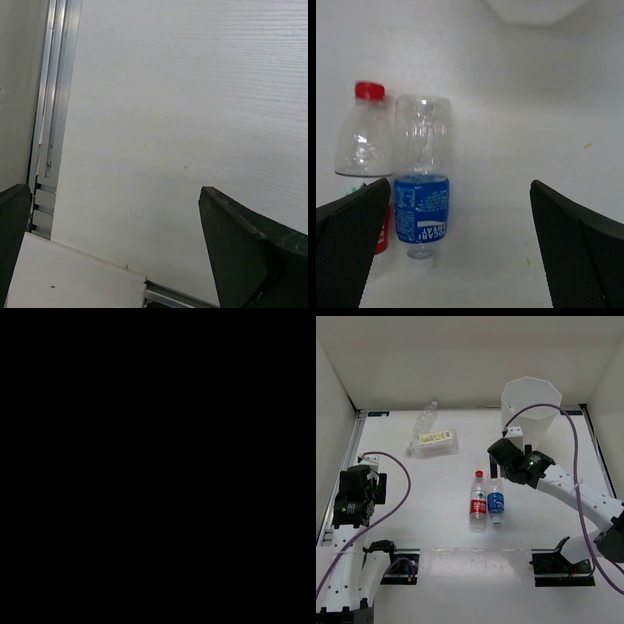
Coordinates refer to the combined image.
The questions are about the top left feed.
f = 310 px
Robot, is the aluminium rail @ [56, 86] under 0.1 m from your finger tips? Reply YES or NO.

NO.

